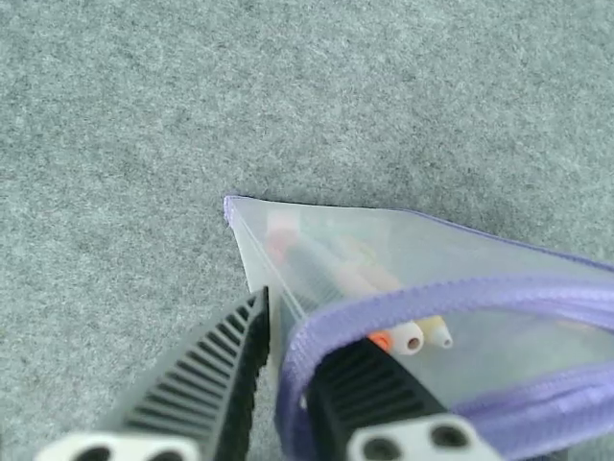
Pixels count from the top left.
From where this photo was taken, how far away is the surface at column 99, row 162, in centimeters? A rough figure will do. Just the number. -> 28
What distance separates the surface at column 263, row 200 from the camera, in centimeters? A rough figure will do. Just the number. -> 30
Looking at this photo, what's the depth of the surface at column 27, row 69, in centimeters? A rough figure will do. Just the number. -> 28
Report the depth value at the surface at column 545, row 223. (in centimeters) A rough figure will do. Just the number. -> 33
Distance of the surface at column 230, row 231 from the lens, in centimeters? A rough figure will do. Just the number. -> 29
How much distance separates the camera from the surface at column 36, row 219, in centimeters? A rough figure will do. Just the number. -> 27
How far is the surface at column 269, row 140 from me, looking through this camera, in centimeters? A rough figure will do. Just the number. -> 30
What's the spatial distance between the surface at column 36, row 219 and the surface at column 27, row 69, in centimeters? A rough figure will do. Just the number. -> 10
